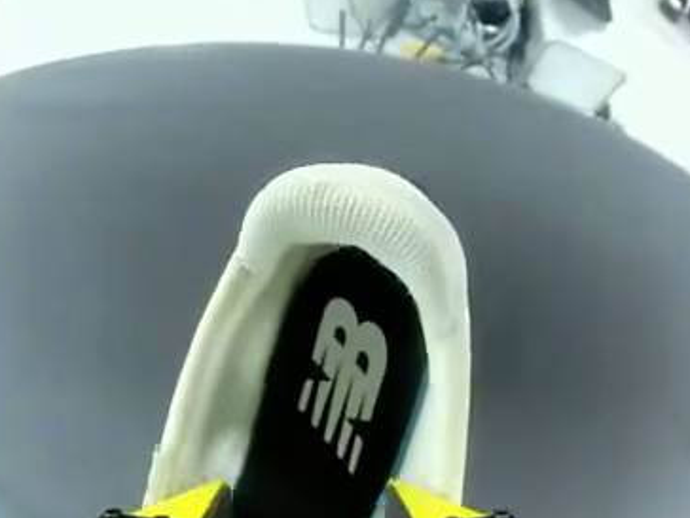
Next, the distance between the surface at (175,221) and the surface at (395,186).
13.4 cm
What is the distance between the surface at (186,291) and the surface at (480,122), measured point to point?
17.4 cm
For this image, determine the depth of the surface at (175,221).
19.3 cm
